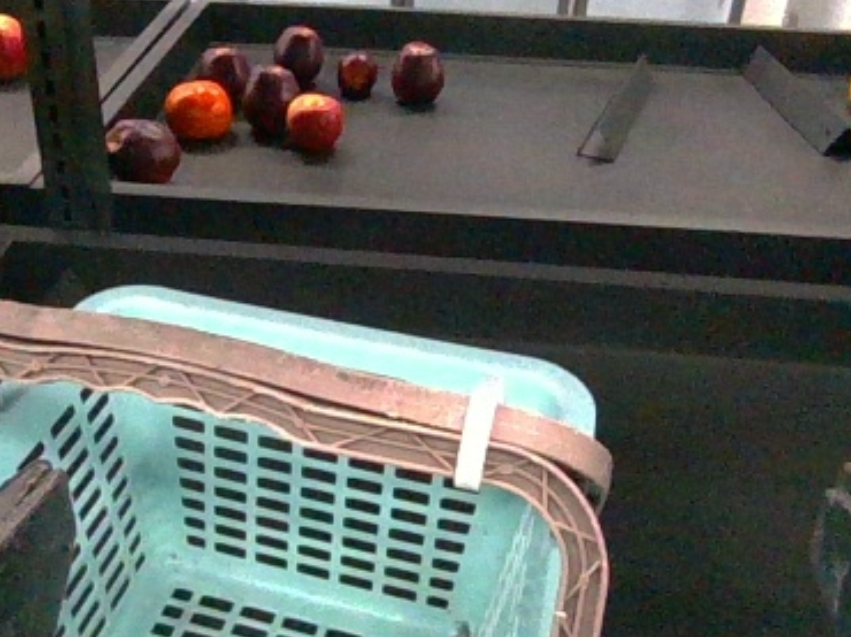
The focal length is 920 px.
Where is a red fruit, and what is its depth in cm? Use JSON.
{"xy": [313, 123], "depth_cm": 119.2}
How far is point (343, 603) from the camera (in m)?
0.58
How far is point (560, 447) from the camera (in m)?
0.27
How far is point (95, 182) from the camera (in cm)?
88.2
